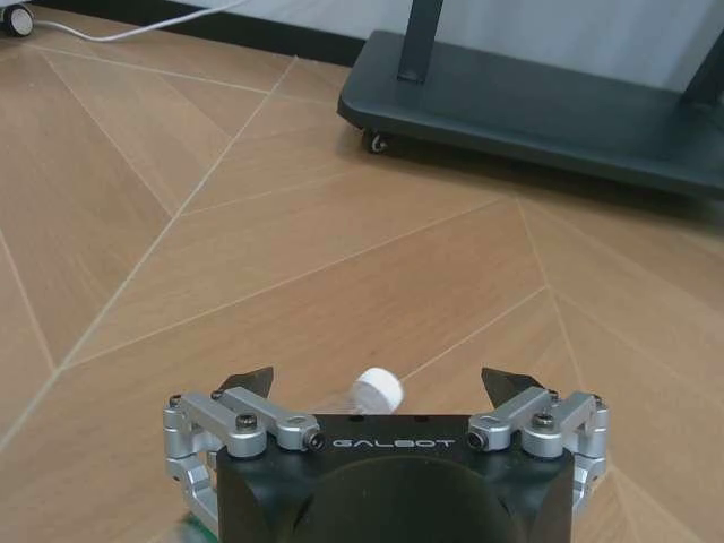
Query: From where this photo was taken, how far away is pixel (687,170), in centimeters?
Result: About 55.0 centimeters.
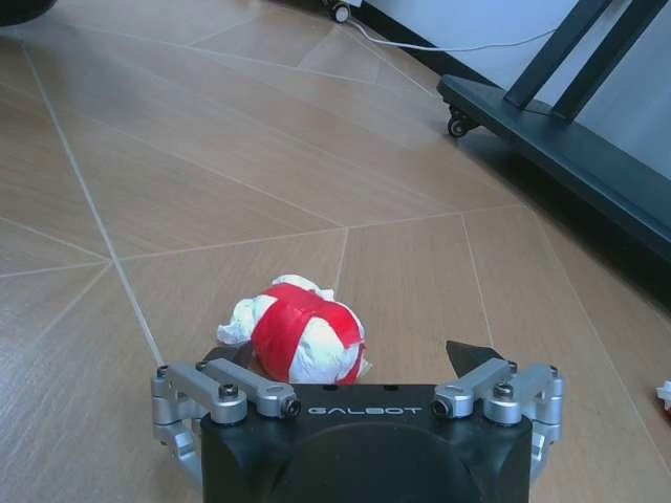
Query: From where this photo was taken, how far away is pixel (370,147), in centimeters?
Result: About 55.9 centimeters.
